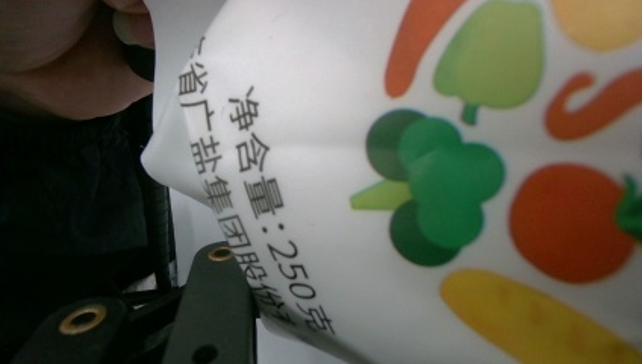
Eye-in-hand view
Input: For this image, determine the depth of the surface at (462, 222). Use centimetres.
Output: 5.0 cm.
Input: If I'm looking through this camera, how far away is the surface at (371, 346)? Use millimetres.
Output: 65 mm.
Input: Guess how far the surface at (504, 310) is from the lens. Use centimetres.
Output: 5.0 cm.
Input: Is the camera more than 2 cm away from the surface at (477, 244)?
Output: Yes.
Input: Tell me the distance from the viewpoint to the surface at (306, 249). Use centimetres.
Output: 6.4 cm.
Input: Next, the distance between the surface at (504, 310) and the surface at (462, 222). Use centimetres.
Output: 1.5 cm.
